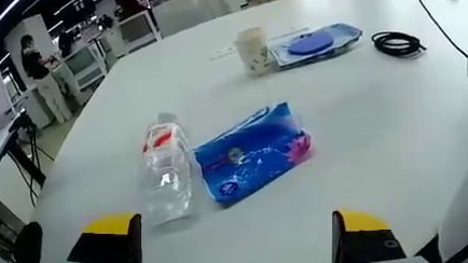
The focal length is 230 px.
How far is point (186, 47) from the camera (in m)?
0.795
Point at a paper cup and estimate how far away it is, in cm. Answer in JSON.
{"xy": [252, 47], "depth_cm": 40.6}
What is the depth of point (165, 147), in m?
0.258
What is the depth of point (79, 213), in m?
0.271
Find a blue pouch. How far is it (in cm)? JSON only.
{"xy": [266, 144], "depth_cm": 27.0}
